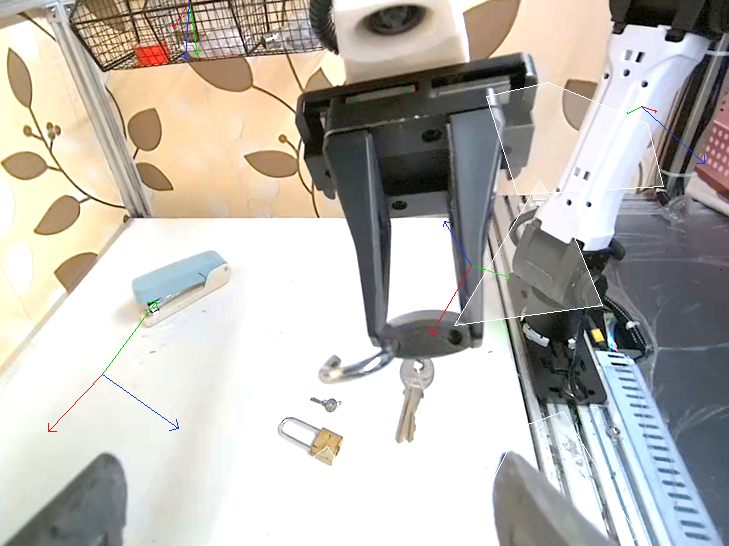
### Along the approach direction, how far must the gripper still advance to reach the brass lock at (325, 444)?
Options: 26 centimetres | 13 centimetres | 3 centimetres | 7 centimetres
26 centimetres

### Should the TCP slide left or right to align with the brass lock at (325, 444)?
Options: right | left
right

